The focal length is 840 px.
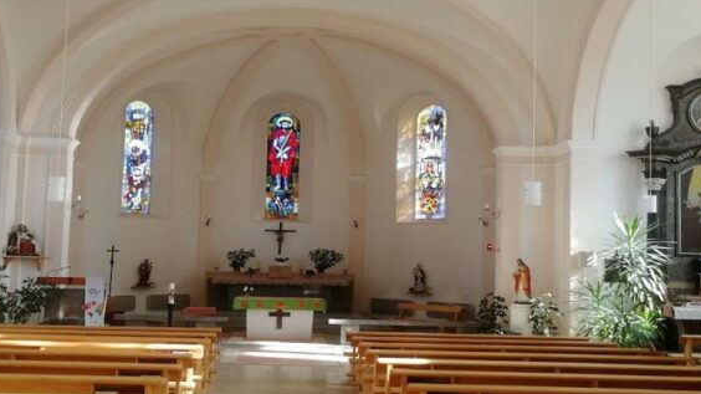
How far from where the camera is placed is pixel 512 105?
15.5 m

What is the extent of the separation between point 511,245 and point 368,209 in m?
5.60

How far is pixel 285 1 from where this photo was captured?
14535 millimetres

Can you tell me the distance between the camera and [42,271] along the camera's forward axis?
47.3 ft

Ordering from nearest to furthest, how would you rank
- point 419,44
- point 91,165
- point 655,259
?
point 655,259, point 419,44, point 91,165

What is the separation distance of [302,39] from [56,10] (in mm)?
6621

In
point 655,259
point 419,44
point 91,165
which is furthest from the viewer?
point 91,165

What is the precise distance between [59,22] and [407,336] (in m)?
7.60

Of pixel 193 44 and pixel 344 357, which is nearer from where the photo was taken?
pixel 344 357

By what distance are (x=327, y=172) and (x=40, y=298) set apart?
29.6ft

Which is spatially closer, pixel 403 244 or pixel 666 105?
pixel 666 105

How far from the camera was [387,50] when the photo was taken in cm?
1822

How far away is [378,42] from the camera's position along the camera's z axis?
17138mm

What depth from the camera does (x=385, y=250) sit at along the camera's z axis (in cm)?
2013

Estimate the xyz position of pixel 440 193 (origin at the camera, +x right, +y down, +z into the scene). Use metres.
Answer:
(2.05, -0.09, 19.54)

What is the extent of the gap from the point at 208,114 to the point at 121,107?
2.28 meters

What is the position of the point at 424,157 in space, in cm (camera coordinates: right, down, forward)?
(171, -94, 1985)

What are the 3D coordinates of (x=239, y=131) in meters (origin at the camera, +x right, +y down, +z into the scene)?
(-2.78, -1.65, 20.71)

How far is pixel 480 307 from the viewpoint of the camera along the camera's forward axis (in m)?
16.2

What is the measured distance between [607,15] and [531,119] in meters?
3.20

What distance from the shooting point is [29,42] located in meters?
13.4

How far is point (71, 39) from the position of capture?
13381 millimetres

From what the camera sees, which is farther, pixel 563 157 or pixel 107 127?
pixel 107 127
